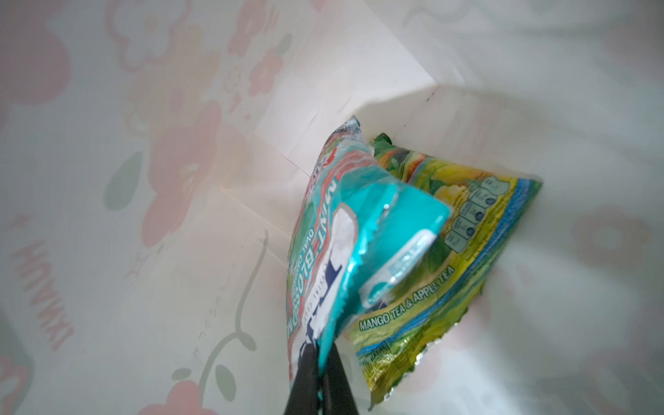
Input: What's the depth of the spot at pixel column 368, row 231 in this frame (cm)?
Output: 7.2 cm.
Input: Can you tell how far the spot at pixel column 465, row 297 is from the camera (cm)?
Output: 13.7 cm.
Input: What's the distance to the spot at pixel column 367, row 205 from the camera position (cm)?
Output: 7.3 cm.
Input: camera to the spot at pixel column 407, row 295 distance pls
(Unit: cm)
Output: 16.1 cm.
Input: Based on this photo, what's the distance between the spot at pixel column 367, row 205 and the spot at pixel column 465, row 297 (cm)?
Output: 10.6 cm.
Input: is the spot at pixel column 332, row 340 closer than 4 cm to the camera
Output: No.
